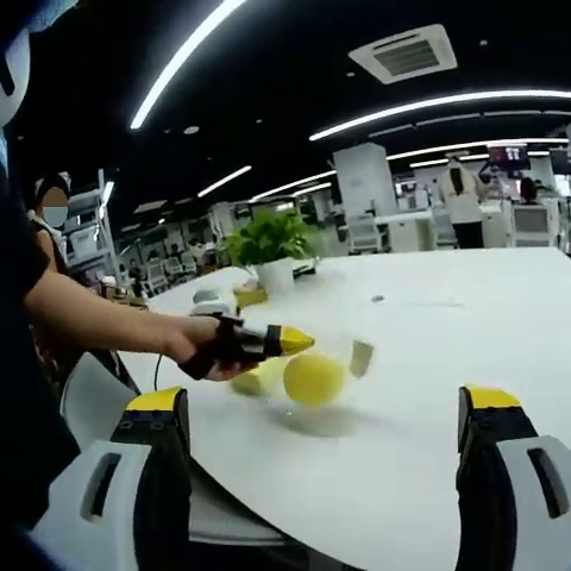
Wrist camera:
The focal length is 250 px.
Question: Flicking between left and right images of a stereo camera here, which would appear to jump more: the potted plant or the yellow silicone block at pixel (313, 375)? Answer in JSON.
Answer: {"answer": "the yellow silicone block"}

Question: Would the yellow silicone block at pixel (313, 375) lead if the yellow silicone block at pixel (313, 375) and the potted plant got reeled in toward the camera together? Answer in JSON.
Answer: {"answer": "yes"}

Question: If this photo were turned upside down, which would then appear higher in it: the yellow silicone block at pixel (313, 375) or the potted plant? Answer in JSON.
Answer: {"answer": "the yellow silicone block"}

